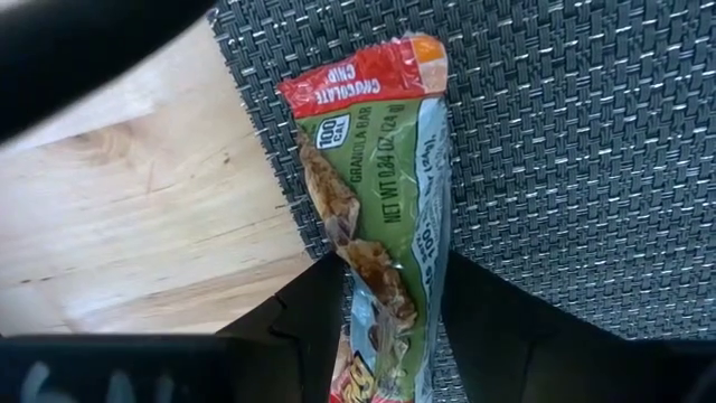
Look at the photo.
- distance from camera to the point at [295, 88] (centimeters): 8.8
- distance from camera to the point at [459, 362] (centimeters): 9.0
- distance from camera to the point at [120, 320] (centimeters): 14.2
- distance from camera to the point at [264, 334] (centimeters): 6.0
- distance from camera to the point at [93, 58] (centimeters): 9.1
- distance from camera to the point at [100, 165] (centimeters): 10.6
